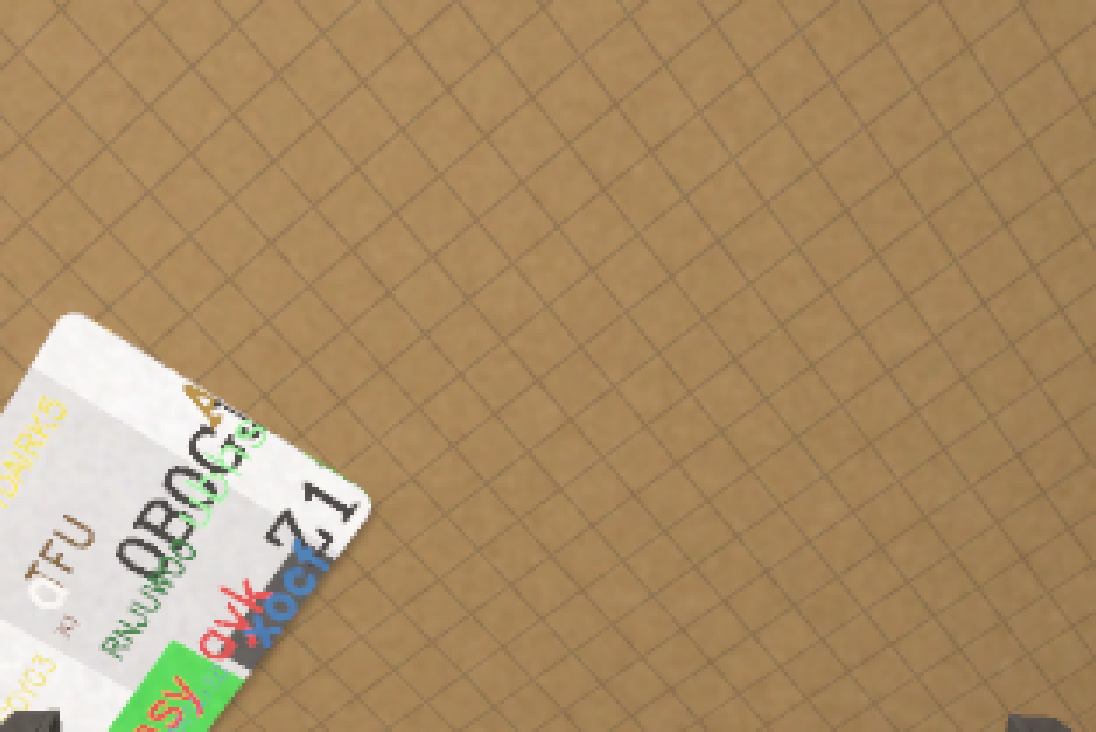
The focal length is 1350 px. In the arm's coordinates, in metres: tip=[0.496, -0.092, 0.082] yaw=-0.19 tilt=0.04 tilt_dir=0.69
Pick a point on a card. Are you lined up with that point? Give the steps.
Card: pixel (96, 583)
Spot straight below the gripper: (497, 503)
Offset right in the picture: about -0.064 m
Offset up in the picture: about -0.013 m
Picture right, in the arm's axes = (cos(yaw), sin(yaw)) = (cos(-0.19), sin(-0.19)) = (0.982, -0.189)
Picture up, in the arm's axes = (-sin(yaw), cos(yaw)) = (0.189, 0.982)
Move = offset right * picture right + offset up * picture up = -0.064 * (0.982, -0.189) + (-0.013) * (0.189, 0.982) = (-0.065, -0.001) m
Target = tip + move = (0.496, -0.092) + (-0.065, -0.001) = (0.431, -0.093) m
Distance to move = sqrt((-0.065)^2 + (-0.001)^2) = 0.065 m
Lined up (within 0.02 m)? 0.065 >= 0.02, so no
